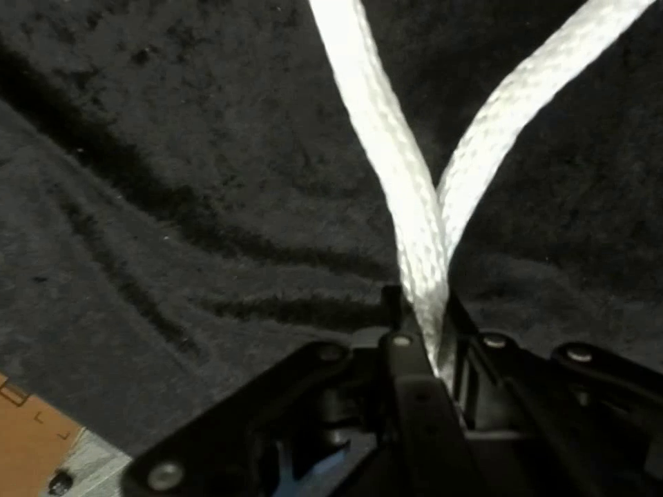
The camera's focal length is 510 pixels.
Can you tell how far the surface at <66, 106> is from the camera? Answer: Measured from the camera, the surface at <66, 106> is 9.0 inches away.
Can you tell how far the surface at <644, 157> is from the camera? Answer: Measured from the camera, the surface at <644, 157> is 8.3 inches away.
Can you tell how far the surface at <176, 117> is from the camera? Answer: Measured from the camera, the surface at <176, 117> is 8.8 inches away.
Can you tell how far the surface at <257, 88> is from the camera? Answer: Measured from the camera, the surface at <257, 88> is 8.5 inches away.
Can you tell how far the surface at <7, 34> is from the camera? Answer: Measured from the camera, the surface at <7, 34> is 8.5 inches away.
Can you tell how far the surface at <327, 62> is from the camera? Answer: Measured from the camera, the surface at <327, 62> is 8.2 inches away.
